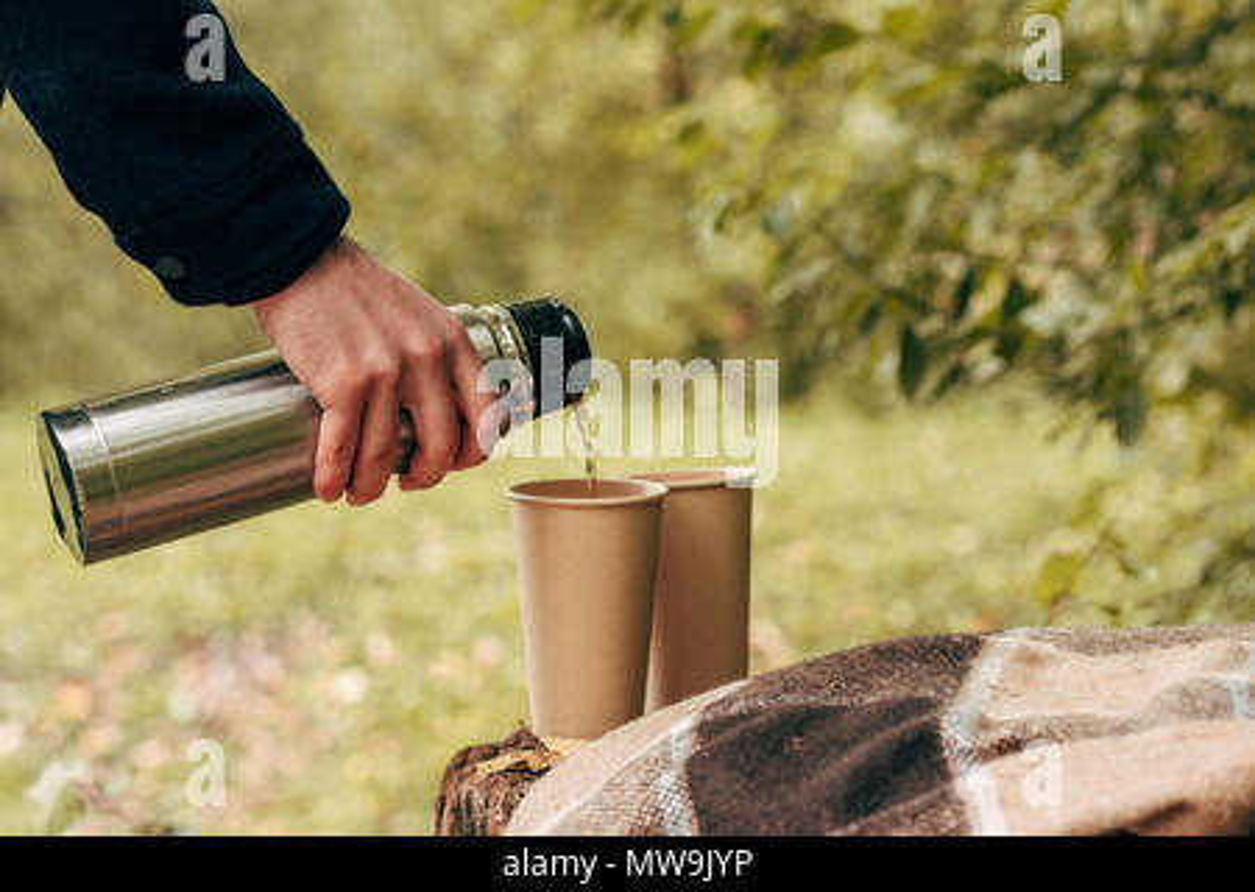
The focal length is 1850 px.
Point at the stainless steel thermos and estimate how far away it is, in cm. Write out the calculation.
Pixel: (252, 433)
Opposite edges: (51, 494), (587, 338)
Apparent size = √((587 - 51)² + (494 - 338)²) = 558 px
True size ≈ 28.3 cm
Depth = focal length × true size / apparent size = 1850 × 28.3 / 558 = 93.8 cm
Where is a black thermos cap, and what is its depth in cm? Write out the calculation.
Pixel: (570, 352)
Opposite edges: (539, 302), (567, 405)
Apparent size = √((567 - 539)² + (405 - 302)²) = 107 px
True size ≈ 5.7 cm
Depth = focal length × true size / apparent size = 1850 × 5.7 / 107 = 98.6 cm
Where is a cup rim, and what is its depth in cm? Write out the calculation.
Pixel: (539, 497)
Opposite edges: (506, 491), (667, 491)
Apparent size = 667 - 506 = 161 px
True size ≈ 8.9 cm
Depth = focal length × true size / apparent size = 1850 × 8.9 / 161 = 102.3 cm
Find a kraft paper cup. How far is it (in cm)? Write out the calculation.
Pixel: (587, 600)
Opposite edges: (584, 737), (587, 480)
Apparent size = √((587 - 584)² + (737 - 480)²) = 257 px
True size ≈ 13.6 cm
Depth = focal length × true size / apparent size = 1850 × 13.6 / 257 = 97.9 cm
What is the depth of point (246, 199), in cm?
89.5
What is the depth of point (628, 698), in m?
0.996
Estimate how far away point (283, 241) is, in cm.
90.2
